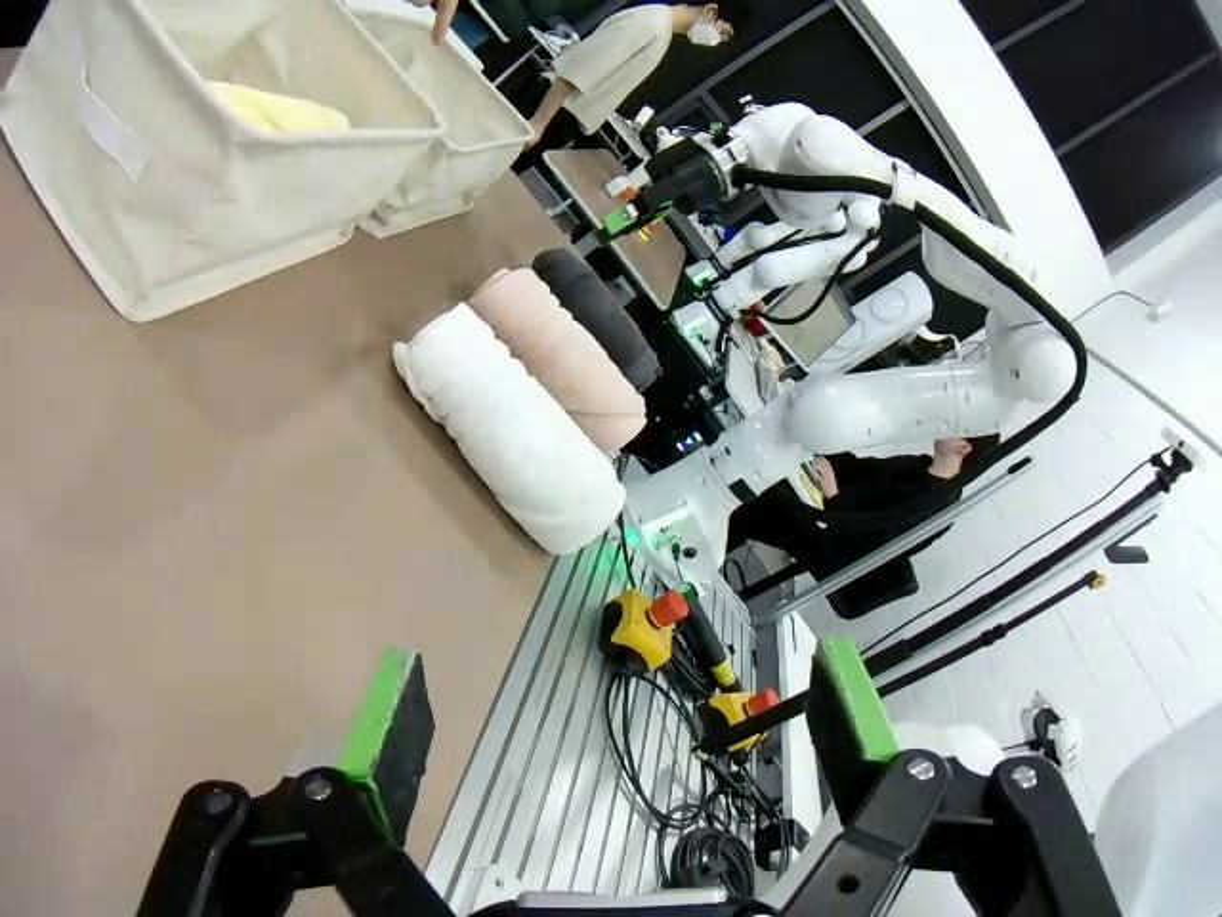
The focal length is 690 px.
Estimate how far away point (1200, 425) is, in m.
2.51
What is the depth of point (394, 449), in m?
0.47
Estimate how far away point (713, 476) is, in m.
1.03
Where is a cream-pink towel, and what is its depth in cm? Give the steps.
Location: (558, 352)
Edges: (492, 279), (635, 436)
Size in the image = √((635 − 492)² + (436 − 279)²) = 212 px
Physical size ≈ 21.0 cm
Depth = focal length × physical size ÷ size in the image = 690 × 21.0 ÷ 212 = 68.3 cm
